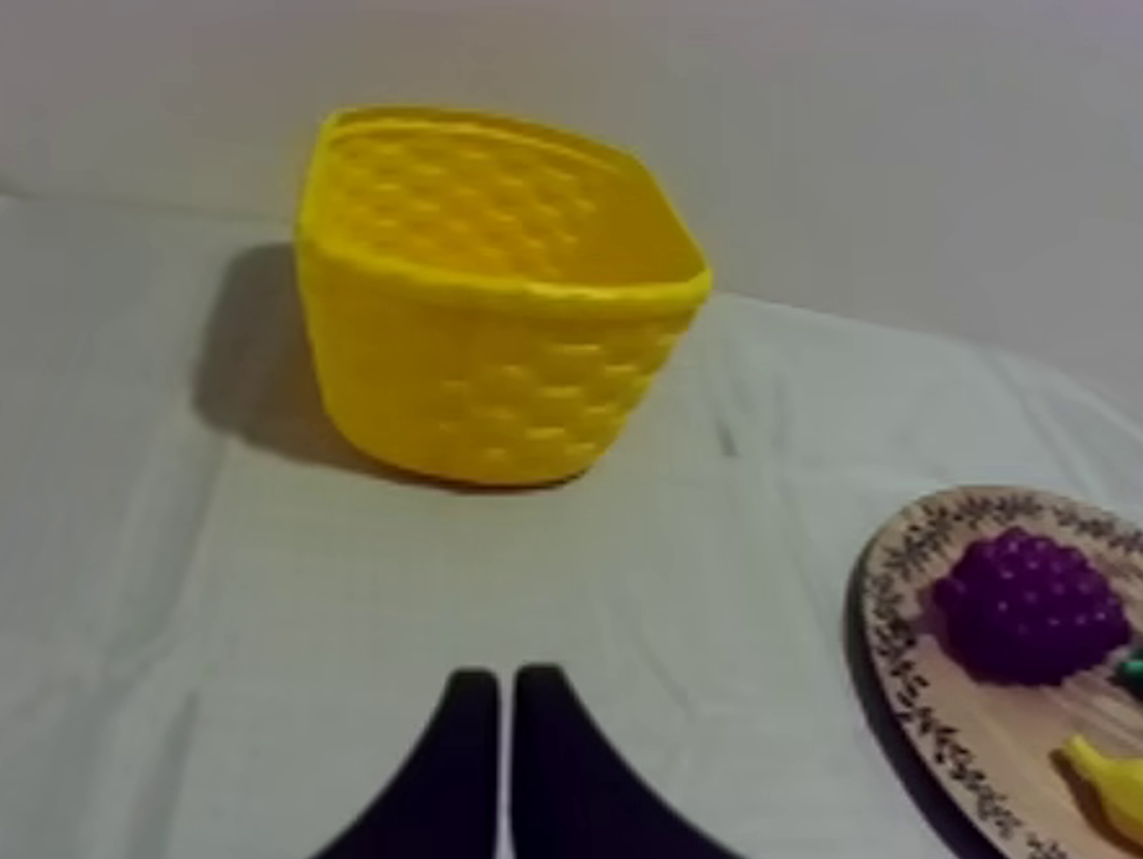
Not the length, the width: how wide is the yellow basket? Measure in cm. 16.9 centimetres
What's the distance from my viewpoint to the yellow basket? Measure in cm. 41.9 centimetres
